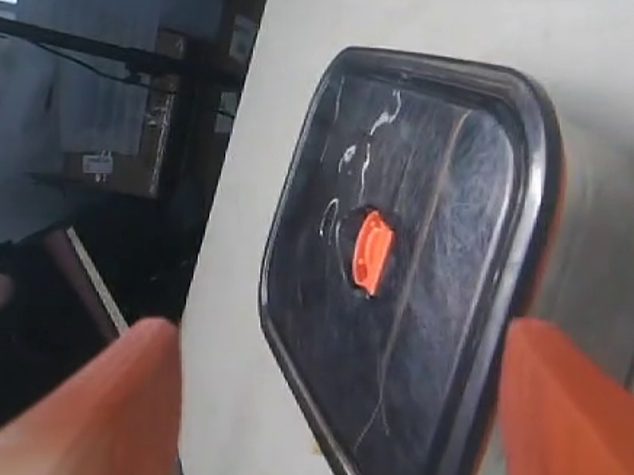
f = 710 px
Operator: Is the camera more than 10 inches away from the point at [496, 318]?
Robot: no
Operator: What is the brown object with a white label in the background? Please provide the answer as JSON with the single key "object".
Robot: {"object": "cardboard box"}
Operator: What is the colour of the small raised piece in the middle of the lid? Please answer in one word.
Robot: Orange
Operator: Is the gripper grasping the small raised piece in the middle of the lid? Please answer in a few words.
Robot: No, it is not.
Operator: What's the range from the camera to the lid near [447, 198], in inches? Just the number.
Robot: 8.9
